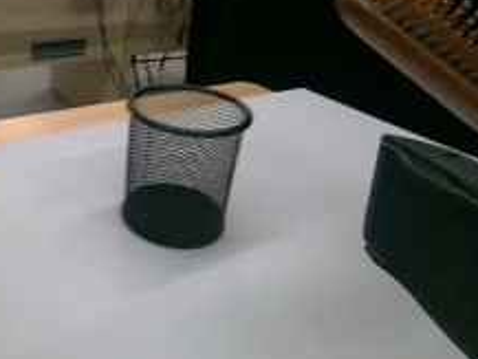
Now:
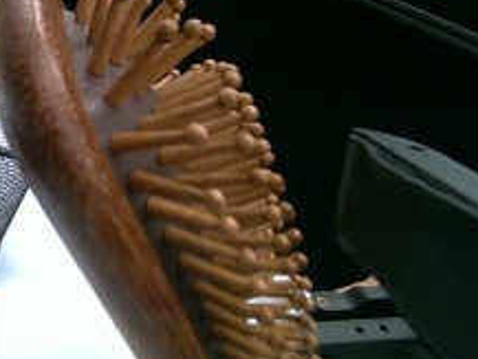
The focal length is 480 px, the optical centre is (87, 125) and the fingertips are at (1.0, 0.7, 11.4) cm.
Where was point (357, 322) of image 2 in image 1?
out of view
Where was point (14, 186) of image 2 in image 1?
[222, 163]
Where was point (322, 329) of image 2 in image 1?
out of view
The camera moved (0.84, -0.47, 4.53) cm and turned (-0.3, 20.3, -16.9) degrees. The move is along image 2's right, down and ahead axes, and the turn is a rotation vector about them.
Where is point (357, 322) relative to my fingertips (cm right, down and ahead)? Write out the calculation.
In image 1: out of view, so can't triangulate
Depth ≈ 19.0 cm
Right of the camera ≈ 10.8 cm
Down from the camera ≈ 7.9 cm
From the fingertips = (right, down, depth) − fingertips = (10.8, 7.9, 19.0) − (1.0, 0.7, 11.4) = (9.8, 7.2, 7.6) cm
Is that point where the fingertips would close? no
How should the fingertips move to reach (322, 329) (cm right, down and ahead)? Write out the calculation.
In image 1: out of view, so can't triangulate
Depth ≈ 19.0 cm
Right of the camera ≈ 9.4 cm
Down from the camera ≈ 8.2 cm
From the fingertips = (right, down, depth) − fingertips = (9.4, 8.2, 19.0) − (1.0, 0.7, 11.4) = (8.4, 7.5, 7.6) cm
Is that point where the fingertips would close? no
